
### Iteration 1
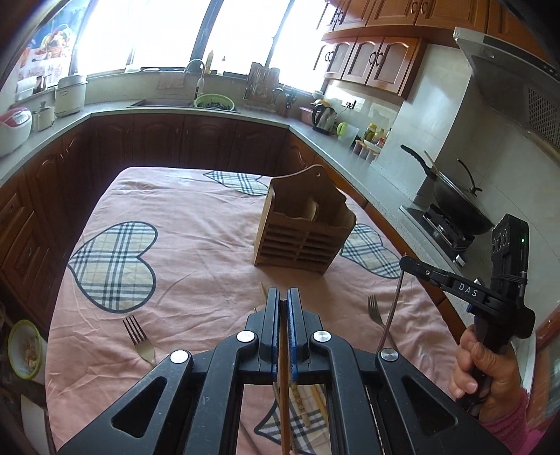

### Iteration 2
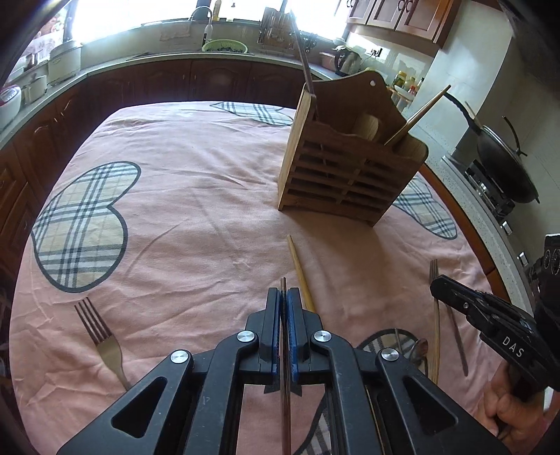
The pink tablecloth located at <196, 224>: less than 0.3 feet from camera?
No.

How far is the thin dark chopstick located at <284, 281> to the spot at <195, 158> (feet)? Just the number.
0.7

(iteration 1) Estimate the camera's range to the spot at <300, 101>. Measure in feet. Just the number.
5.8

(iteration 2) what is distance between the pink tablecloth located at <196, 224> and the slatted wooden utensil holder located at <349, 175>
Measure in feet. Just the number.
0.6

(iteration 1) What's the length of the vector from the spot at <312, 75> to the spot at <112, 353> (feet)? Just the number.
7.5

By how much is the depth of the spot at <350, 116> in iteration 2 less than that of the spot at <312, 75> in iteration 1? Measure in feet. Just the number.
4.5

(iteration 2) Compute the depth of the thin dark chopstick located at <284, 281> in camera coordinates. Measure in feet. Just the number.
0.7

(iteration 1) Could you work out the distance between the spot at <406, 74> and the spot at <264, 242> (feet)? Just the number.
4.0

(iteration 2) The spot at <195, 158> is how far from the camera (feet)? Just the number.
1.0

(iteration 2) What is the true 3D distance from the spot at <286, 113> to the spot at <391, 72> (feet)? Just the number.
4.5

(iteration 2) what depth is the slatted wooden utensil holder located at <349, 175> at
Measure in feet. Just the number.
0.8

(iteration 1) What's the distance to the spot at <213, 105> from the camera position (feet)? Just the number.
4.6

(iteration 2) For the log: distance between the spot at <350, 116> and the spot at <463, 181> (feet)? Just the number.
1.5

